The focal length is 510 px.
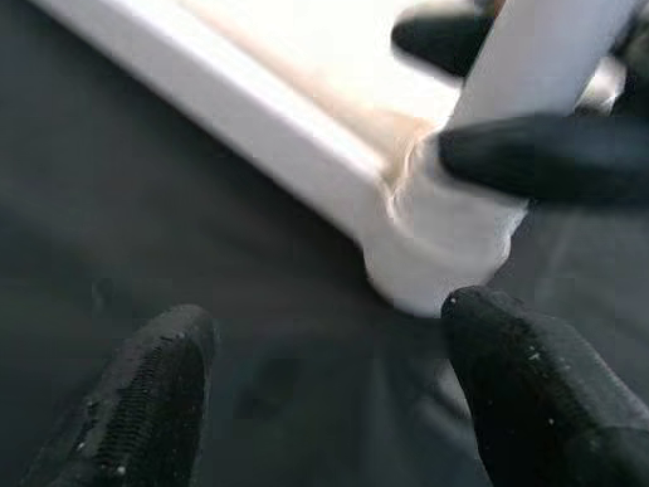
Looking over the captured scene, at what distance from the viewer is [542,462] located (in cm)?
6.5

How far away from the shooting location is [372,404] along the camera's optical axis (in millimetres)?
178

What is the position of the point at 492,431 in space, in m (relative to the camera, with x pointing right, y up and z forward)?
(0.025, -0.029, 0.078)

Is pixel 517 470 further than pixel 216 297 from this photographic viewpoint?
No

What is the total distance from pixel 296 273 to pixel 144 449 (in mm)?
158

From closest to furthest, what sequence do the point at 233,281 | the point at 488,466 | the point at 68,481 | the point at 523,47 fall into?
the point at 68,481 < the point at 488,466 < the point at 523,47 < the point at 233,281

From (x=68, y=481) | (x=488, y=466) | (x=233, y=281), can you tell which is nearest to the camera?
(x=68, y=481)

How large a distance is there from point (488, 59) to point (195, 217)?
0.446 feet

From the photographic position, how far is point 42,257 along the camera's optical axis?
187mm

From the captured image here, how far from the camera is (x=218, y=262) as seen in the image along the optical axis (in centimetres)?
21.1

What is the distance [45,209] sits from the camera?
0.673 ft

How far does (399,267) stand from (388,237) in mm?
13

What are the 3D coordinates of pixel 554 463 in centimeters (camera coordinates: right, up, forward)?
(2.8, -2.7, 6.3)

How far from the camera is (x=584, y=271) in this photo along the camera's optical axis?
27.8cm

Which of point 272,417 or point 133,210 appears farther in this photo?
point 133,210

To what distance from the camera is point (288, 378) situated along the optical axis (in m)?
0.177

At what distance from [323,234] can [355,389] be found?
84mm

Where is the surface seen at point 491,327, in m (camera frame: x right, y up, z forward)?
(0.027, -0.014, 0.083)

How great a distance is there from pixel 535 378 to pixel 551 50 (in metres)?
0.115

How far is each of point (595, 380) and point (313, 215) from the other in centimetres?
19.2

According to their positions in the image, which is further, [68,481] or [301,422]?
[301,422]

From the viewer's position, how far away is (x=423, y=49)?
0.706 ft

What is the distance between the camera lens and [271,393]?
0.170 meters
